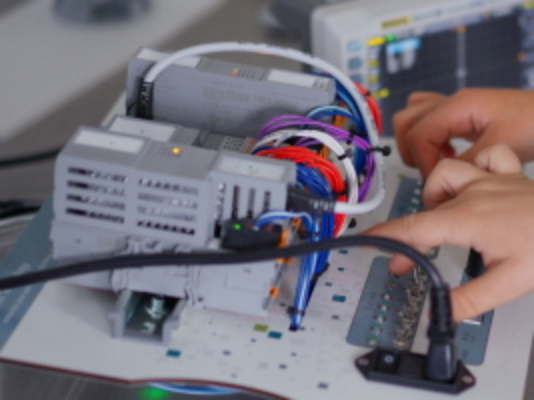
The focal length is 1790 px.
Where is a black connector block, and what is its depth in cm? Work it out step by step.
Pixel: (411, 373)
Edges: (357, 361), (473, 385)
Size in the image = sqrt((473 - 357)^2 + (385 - 361)^2) = 118 px
Actual size ≈ 6.0 cm
Distance from the camera = focal length * actual size / size in the image = 1790 * 6.0 / 118 = 91.0 cm
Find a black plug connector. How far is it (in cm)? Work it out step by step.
Pixel: (441, 337)
Edges: (441, 287), (441, 381)
Size in the image = 381 - 287 = 94 px
Actual size ≈ 4.7 cm
Distance from the camera = focal length * actual size / size in the image = 1790 * 4.7 / 94 = 89.5 cm
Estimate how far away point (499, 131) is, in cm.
108.3
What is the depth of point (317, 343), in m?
0.93
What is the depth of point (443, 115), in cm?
107.1
